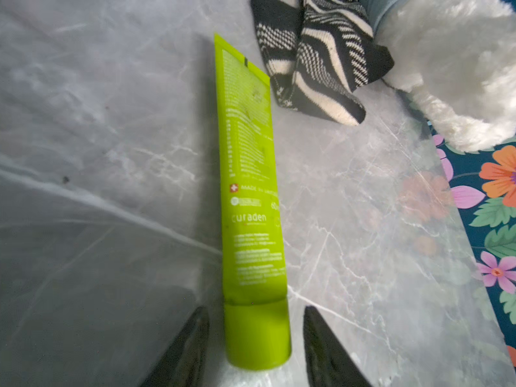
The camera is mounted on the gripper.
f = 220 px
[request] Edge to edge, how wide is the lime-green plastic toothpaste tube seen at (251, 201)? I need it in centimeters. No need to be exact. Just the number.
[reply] 3
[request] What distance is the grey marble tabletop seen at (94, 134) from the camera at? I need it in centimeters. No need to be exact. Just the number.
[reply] 9
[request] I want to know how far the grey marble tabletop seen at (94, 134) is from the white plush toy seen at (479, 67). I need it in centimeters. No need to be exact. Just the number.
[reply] 24
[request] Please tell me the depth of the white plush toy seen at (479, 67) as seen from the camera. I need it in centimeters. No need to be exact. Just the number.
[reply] 15
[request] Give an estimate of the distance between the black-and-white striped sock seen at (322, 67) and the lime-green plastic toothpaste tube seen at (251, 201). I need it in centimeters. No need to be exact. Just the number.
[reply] 13
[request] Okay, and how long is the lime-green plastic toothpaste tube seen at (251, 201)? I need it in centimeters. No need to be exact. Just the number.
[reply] 15
